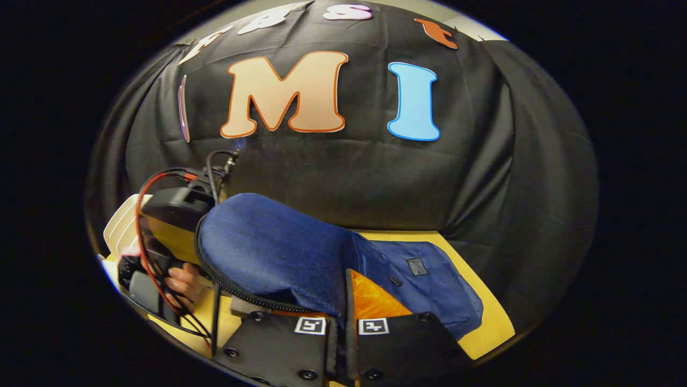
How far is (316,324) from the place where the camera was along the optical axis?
63 mm

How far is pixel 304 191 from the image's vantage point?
0.507 metres

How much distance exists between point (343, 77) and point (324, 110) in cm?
13.3

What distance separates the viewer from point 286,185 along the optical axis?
0.501 metres

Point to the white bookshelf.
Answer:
[121, 228]

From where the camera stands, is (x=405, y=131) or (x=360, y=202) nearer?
(x=405, y=131)

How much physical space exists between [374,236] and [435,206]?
233 millimetres

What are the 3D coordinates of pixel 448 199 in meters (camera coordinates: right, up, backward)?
(0.354, -0.006, -0.510)

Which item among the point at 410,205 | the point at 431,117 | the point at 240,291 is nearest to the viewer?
the point at 240,291

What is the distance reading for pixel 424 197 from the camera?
509mm

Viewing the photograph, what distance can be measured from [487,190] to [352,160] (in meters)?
0.527

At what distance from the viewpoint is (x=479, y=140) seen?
0.423 metres

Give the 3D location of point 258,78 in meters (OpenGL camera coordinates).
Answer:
(-0.252, 0.399, -0.342)

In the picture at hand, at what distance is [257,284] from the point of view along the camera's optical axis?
79 millimetres

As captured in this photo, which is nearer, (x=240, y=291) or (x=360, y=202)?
(x=240, y=291)

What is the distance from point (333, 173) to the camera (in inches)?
19.08

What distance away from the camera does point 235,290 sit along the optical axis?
7.1 centimetres

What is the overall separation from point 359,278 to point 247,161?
506 millimetres
